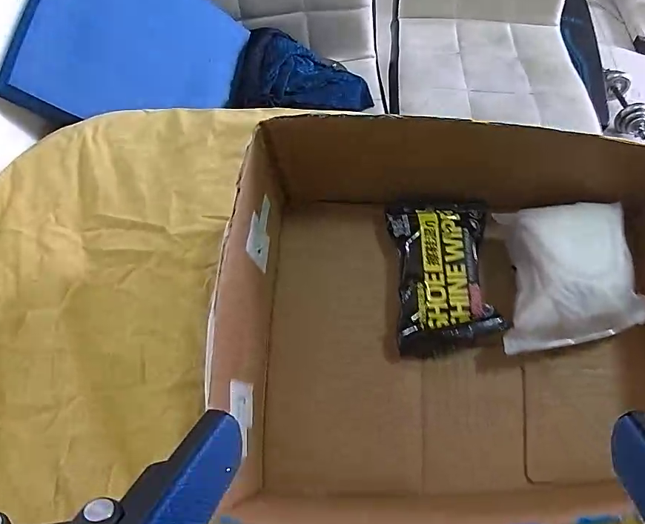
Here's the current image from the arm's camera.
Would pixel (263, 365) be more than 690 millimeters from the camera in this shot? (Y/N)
N.
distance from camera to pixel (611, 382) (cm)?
29.8 centimeters.
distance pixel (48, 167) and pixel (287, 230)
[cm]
29.3 centimeters.
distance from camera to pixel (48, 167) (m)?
0.426 meters.
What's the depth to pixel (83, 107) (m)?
0.497 meters.
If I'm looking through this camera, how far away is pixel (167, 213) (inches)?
15.8 inches.
